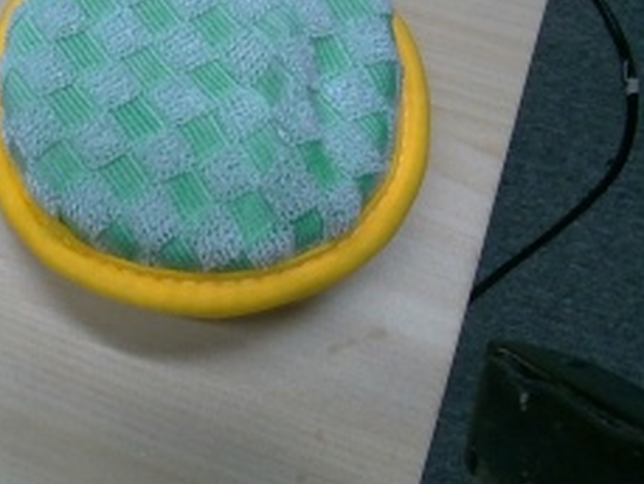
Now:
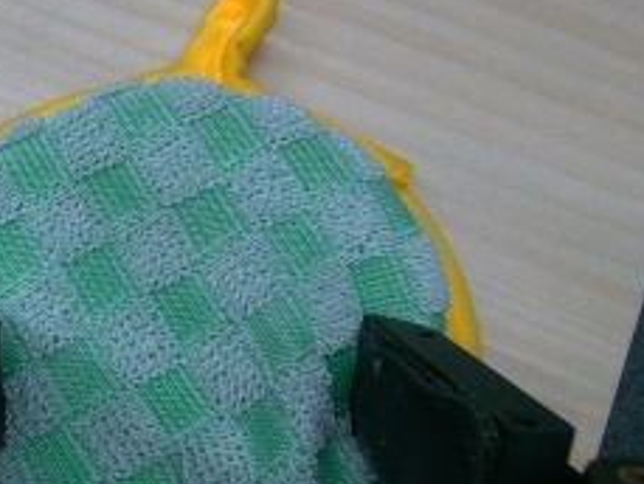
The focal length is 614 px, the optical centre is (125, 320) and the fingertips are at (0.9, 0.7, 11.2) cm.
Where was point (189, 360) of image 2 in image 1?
[219, 55]
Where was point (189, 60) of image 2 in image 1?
out of view
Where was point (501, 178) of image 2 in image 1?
out of view
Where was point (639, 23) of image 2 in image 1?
out of view
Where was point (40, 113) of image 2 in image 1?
out of view
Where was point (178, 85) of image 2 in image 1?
out of view
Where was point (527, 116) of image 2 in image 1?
out of view
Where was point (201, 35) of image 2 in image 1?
out of view
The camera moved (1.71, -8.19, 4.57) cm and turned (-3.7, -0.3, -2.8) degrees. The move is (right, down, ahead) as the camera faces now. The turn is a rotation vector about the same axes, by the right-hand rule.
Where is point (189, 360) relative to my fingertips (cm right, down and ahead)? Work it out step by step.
Same point in image 1: (219, 55)
Lens distortion: small
Corrected for the turn = (219, 55) rotated by (3.7, 0.3, 2.8) degrees = (239, 12)
Shift in y = 12 - 360 = -348 px
Pixels from centre = 12 - 320 = -308 px
Depth = (focal length * move down - pixels from centre * move ahead) / shift = (614 * (-8.19) - (-308) * 4.57) / (-348) = (-5028.66 - (-1407.56)) / (-348) = -3621.1 / (-348) = 10.4 cm
Right of the camera = (x - centre x) * depth / focal length = (189 - 125) * 10.4 / 614 = 1.1 cm
Down from the camera = (y - centre y) * depth / focal length = (360 - 320) * 10.4 / 614 = 0.7 cm
Offset = (right, down, depth) - fingertips = (1.1, 0.7, 10.4) - (0.9, 0.7, 11.2) = (0.2, 0.0, -0.8) cm
Between the fingers? yes
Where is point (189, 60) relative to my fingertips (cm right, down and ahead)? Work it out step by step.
Same point in image 1: out of view, so can't triangulate
Depth by eye ~ 13.8 cm
Right of the camera = (x - centre x) * depth / focal length = (189 - 125) * 13.8 / 614 = 1.4 cm
Down from the camera = (y - centre y) * depth / focal length = (60 - 320) * 13.8 / 614 = -5.8 cm
Offset = (right, down, depth) - fingertips = (1.4, -5.8, 13.8) - (0.9, 0.7, 11.2) = (0.5, -6.5, 2.6) cm
Between the fingers? no
